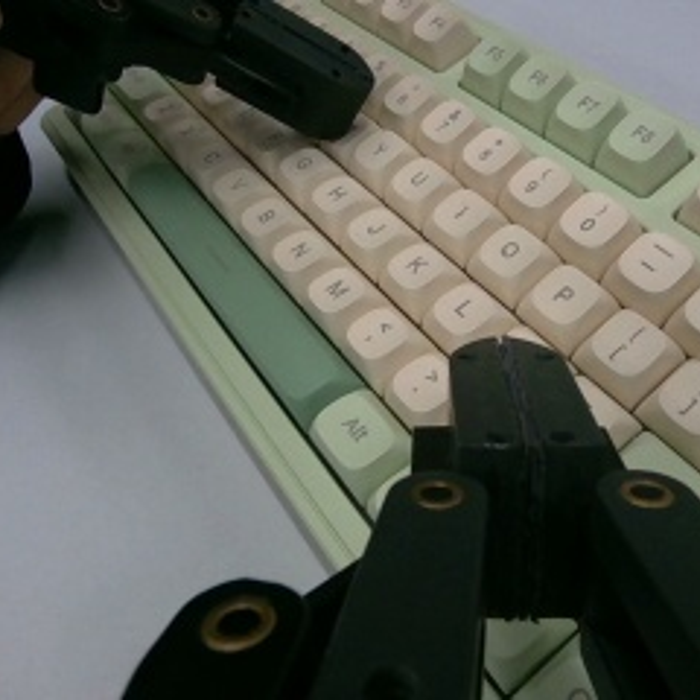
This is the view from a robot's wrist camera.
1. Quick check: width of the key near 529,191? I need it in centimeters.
1.8 centimeters
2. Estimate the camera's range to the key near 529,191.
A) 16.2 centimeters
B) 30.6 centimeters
A
